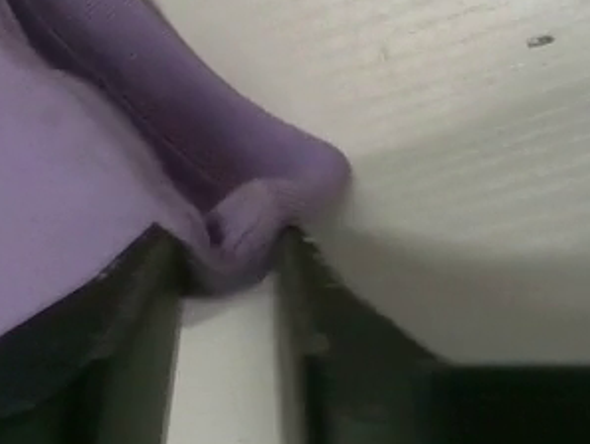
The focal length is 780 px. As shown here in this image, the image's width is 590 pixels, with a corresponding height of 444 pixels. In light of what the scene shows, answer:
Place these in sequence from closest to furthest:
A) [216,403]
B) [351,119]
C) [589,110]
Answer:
[589,110] → [351,119] → [216,403]

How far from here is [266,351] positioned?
0.578ft

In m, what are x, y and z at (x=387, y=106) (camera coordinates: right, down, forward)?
(0.018, -0.022, 0.150)

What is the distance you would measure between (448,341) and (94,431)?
9.1 centimetres

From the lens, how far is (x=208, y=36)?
6.45 inches

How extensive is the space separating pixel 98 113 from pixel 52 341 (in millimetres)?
82

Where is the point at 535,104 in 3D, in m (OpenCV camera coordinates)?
(0.042, -0.021, 0.137)

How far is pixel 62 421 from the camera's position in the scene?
67 millimetres

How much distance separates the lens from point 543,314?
0.14m

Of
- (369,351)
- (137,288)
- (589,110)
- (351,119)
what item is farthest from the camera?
(351,119)

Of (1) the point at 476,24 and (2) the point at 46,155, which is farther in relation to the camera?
(2) the point at 46,155

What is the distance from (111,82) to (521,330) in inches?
3.91

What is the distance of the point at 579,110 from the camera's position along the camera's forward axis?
13.4 centimetres

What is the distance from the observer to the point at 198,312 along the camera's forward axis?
0.18m

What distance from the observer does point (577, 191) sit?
0.451 ft

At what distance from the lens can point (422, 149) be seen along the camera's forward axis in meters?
0.15

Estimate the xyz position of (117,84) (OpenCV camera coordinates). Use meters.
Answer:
(-0.039, -0.031, 0.169)

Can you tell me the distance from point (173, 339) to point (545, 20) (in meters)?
0.09

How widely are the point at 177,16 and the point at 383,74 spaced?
49mm

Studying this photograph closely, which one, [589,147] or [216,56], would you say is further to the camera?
[216,56]

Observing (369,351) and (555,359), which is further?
(555,359)

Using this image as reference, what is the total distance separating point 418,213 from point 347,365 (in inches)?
2.89

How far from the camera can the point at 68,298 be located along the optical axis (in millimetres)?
103
